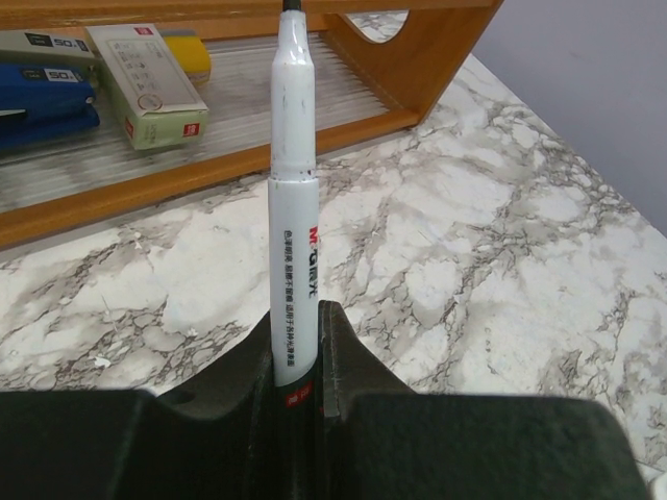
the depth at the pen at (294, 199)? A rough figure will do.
0.09 m
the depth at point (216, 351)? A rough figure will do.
0.29 m
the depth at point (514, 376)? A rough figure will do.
0.37 m
